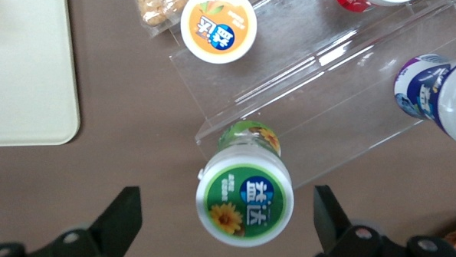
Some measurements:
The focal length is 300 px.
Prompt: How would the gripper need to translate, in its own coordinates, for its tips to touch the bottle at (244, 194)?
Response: Right by 0.3 inches, then down by 0.2 inches, then forward by 0.2 inches.

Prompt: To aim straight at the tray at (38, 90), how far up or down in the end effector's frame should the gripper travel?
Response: Up by 0.7 inches.

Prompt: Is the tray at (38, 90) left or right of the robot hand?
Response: Left.

